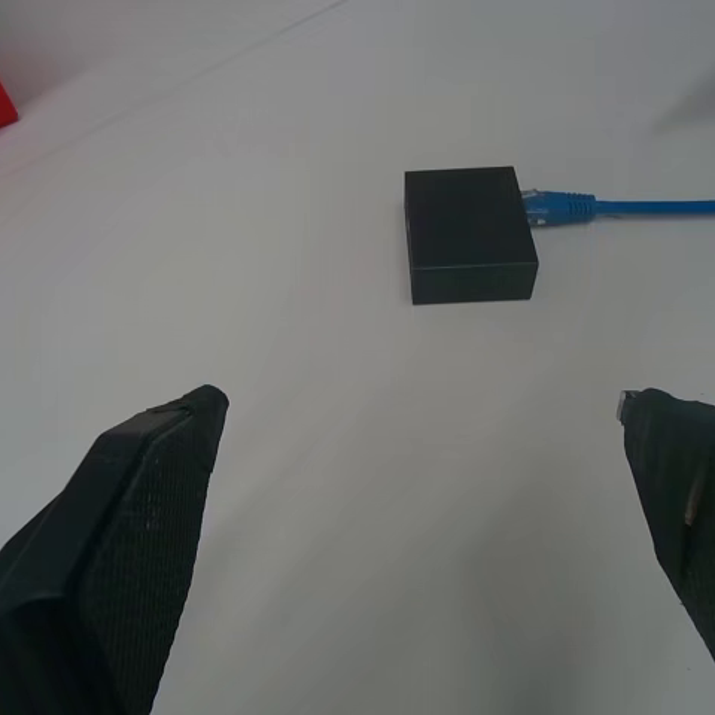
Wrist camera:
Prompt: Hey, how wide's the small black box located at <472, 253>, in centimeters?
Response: 4.3 cm

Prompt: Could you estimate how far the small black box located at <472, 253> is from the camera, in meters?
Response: 0.205 m

